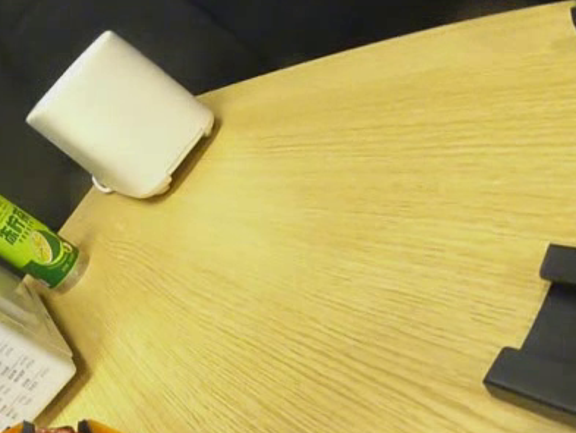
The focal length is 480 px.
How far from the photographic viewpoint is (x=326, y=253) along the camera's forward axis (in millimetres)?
270

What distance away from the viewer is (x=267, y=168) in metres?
0.373

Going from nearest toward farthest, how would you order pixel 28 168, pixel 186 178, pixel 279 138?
pixel 279 138, pixel 186 178, pixel 28 168

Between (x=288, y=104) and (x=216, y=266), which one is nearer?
(x=216, y=266)

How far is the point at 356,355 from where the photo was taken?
0.209 meters

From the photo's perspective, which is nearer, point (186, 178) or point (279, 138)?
point (279, 138)

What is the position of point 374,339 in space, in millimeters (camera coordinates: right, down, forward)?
(44, 60, 209)

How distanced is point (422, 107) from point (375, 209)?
0.269ft

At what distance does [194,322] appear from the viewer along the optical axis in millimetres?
305

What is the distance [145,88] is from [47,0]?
501 millimetres

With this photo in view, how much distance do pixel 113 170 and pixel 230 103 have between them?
0.160 m

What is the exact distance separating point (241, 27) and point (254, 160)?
61.6 centimetres

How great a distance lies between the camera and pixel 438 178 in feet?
0.804

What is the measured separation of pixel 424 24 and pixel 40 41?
678 millimetres

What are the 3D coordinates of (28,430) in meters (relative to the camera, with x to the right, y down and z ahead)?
(-0.068, 0.073, 0.109)

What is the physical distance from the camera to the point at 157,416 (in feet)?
0.837

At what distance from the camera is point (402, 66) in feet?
1.065

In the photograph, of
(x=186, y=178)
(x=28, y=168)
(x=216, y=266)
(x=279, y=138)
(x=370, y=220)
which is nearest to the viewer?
(x=370, y=220)

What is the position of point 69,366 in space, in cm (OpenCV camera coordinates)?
(-15.6, 13.2, 31.4)

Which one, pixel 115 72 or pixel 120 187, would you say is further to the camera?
pixel 120 187

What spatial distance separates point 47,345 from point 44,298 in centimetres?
23.0

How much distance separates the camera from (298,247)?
0.949ft

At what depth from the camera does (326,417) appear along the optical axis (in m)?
0.194
